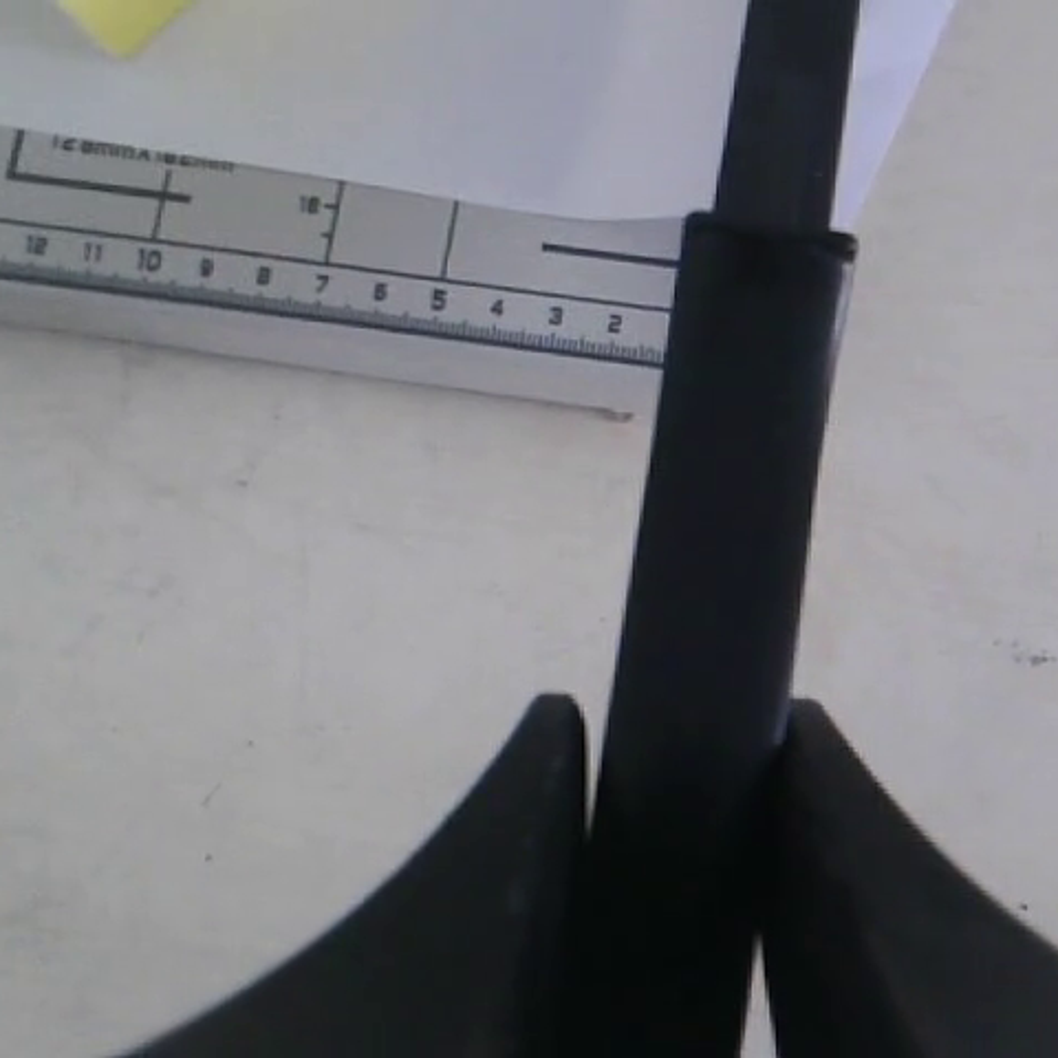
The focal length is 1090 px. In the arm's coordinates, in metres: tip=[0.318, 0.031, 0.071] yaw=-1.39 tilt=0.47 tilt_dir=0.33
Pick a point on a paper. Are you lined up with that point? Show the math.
Paper: at (580, 109)
Where the gripper would land: (670, 778)
Error right in the picture ≈ -0.020 m
Error up in the picture ≈ 0.102 m
Picture right, in the arm's axes = (cos(yaw), sin(yaw)) = (cos(-1.39), sin(-1.39)) = (0.180, -0.984)
Picture up, in the arm's axes = (-sin(yaw), cos(yaw)) = (0.984, 0.180)
Move = error right * picture right + error up * picture up = -0.020 * (0.180, -0.984) + 0.102 * (0.984, 0.180) = (0.097, 0.038) m
New position = tip + move = (0.318, 0.031) + (0.097, 0.038) = (0.415, 0.069) m
Length of the move = sqrt(0.097^2 + 0.038^2) = 0.104 m
Lined up (within 0.02 m)? 0.104 >= 0.02, so no
